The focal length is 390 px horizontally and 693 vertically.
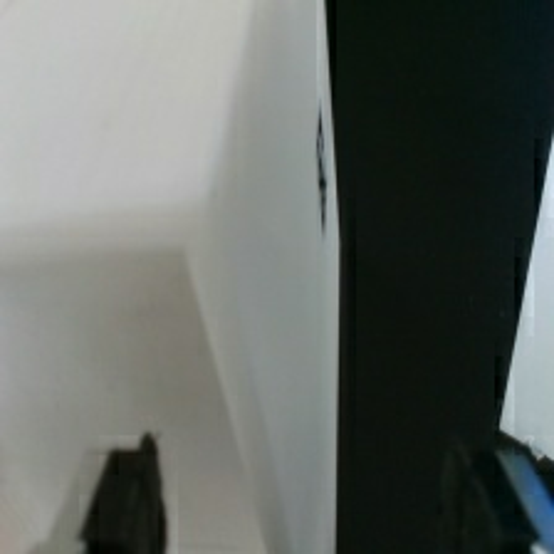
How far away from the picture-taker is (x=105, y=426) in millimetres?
104

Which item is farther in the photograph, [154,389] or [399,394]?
[399,394]

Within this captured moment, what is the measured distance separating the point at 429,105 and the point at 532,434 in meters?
0.13

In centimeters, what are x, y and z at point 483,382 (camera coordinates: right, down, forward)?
(7.8, 2.4, 15.2)

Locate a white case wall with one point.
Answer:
(174, 223)

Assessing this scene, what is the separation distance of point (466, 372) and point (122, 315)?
129mm

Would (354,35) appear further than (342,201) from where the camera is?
Yes

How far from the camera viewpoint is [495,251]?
178mm

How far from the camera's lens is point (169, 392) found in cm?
9.5

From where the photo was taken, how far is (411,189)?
0.21 meters

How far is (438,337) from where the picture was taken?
16.4 centimetres

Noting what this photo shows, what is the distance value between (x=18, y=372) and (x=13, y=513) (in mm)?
38

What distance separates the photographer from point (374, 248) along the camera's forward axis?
19.4 cm

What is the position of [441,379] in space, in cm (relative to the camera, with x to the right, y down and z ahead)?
(6.4, 2.4, 15.6)

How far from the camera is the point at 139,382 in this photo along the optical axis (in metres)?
0.10

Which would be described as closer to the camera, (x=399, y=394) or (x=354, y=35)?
(x=399, y=394)

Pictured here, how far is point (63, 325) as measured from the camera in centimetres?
9.0

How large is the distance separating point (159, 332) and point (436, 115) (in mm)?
195
